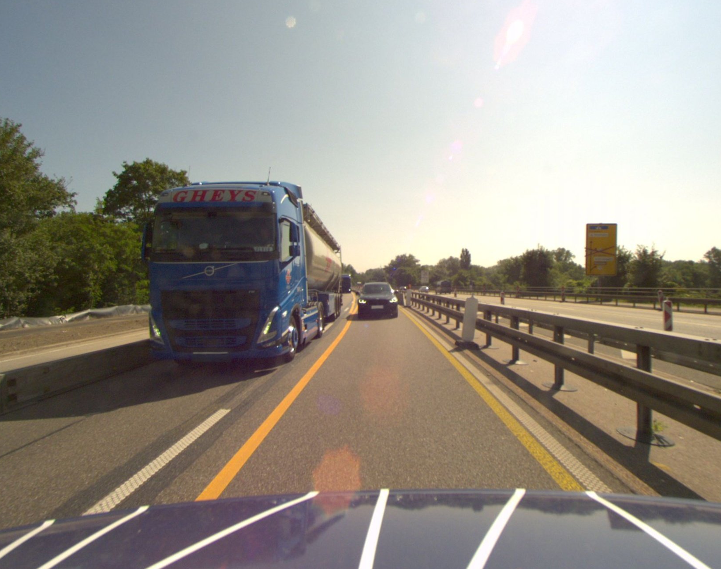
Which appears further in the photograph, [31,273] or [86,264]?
[86,264]

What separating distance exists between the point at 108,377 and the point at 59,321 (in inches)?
615

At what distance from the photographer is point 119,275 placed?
25.6m

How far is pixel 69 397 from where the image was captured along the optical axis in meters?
6.58

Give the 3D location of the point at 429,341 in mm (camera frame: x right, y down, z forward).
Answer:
(1896, 1544, 10675)

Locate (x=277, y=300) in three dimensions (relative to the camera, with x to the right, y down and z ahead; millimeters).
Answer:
(-1467, 290, 7384)

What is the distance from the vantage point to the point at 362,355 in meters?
9.58

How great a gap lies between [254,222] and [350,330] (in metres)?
8.05

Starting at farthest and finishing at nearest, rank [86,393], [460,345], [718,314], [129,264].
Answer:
[129,264]
[718,314]
[460,345]
[86,393]

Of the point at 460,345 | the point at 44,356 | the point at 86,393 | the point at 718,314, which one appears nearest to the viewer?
the point at 86,393

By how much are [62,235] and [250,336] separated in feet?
65.6

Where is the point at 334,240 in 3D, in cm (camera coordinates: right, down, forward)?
(-110, -197, 1825)

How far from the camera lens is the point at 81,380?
688 cm

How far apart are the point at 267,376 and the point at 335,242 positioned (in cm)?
1215

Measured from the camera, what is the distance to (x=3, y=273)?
1775 cm

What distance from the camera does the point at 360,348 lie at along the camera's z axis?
1060 centimetres

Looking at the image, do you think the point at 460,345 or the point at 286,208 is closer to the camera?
the point at 286,208

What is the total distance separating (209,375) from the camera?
8.03m

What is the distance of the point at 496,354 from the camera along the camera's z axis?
9051 millimetres

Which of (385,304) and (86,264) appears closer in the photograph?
(385,304)

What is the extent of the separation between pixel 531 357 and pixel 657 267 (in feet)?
103

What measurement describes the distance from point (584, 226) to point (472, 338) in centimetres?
3355

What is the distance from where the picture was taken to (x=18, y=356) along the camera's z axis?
36.1ft
